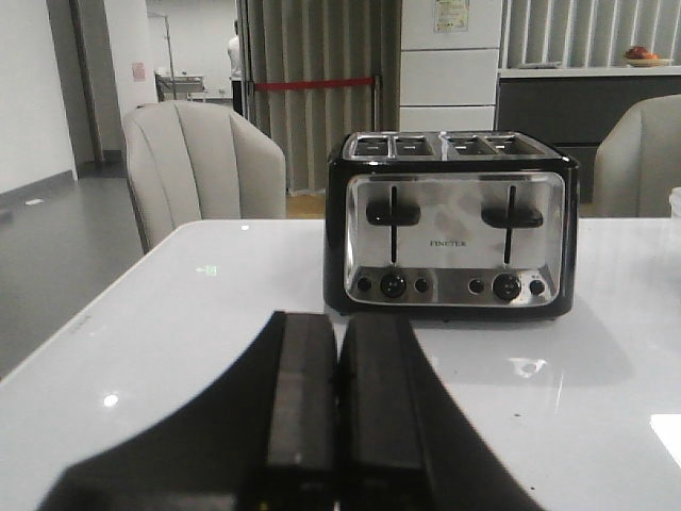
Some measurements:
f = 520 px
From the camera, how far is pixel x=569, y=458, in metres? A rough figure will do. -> About 0.37m
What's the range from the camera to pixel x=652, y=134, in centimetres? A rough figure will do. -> About 161cm
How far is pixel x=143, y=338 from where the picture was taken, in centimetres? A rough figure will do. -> About 55cm
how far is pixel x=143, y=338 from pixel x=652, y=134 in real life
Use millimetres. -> About 1621mm
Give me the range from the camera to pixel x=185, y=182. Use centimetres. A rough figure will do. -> About 153cm
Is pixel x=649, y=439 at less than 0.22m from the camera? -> Nope
